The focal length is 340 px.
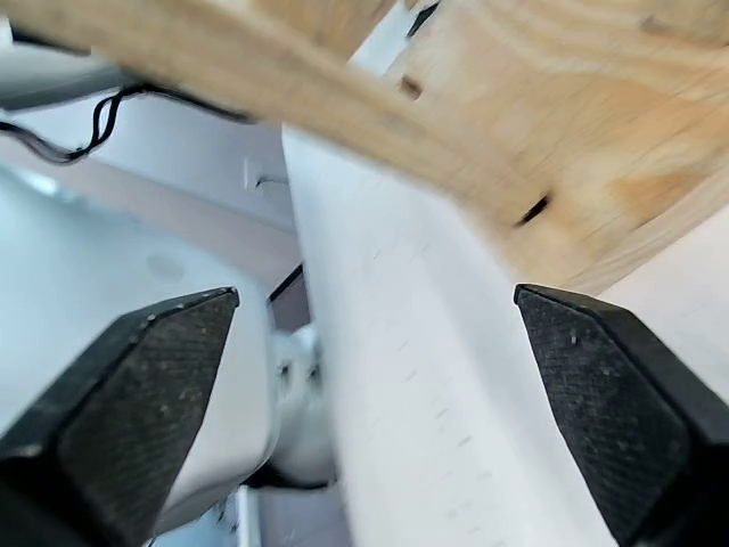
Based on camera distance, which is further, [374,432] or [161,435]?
[374,432]

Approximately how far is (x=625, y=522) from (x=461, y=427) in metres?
0.103

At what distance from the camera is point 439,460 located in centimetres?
16.3

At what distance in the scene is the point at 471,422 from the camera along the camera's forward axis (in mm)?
159

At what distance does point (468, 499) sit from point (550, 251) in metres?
0.115

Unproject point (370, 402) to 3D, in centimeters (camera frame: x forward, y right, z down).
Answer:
(21.1, 0.0, 7.2)

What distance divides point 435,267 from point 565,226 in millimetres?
70

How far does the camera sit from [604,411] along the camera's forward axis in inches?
2.53

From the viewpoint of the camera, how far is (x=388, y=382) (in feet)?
0.676

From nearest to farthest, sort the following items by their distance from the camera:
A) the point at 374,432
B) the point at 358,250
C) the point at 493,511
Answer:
the point at 493,511, the point at 374,432, the point at 358,250

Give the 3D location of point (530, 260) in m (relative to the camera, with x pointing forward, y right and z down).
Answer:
(0.165, 0.076, -0.011)

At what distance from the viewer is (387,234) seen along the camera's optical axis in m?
0.254

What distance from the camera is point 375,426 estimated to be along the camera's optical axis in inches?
8.00

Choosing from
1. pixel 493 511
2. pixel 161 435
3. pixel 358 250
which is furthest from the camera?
pixel 358 250

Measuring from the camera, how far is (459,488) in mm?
153

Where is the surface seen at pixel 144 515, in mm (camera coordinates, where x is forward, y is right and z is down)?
(62, -41, 42)

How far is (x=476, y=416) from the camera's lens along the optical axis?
0.518ft

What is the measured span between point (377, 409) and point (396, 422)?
1.7 centimetres

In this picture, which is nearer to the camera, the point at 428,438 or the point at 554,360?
the point at 554,360

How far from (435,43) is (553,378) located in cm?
29.9

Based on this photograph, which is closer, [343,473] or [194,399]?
[194,399]

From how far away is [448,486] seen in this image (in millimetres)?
156

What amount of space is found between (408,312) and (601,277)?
10.0 cm
